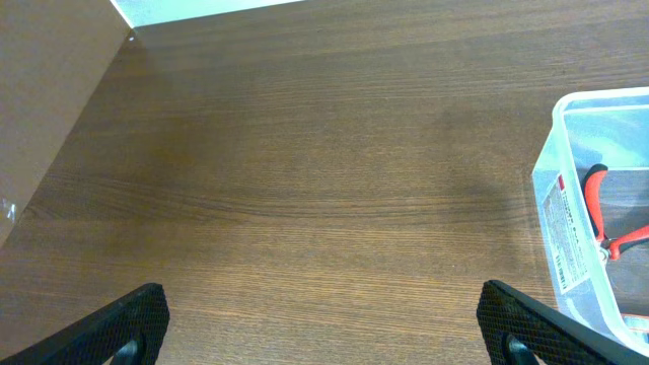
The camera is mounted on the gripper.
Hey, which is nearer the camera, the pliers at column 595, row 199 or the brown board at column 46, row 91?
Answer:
Looks like the pliers.
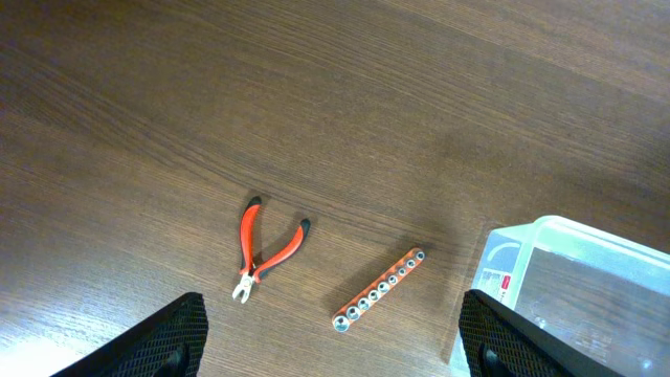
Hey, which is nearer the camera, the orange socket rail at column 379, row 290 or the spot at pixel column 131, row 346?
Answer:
Looks like the spot at pixel column 131, row 346.
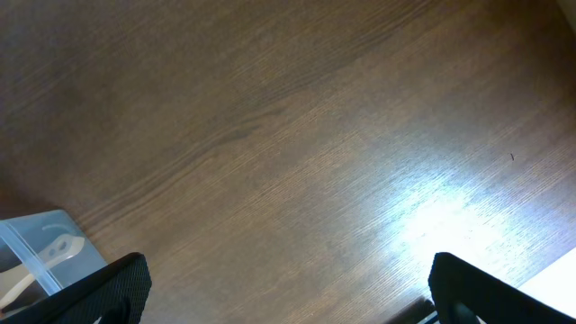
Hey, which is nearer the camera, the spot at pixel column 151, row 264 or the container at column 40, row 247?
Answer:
Looks like the container at column 40, row 247.
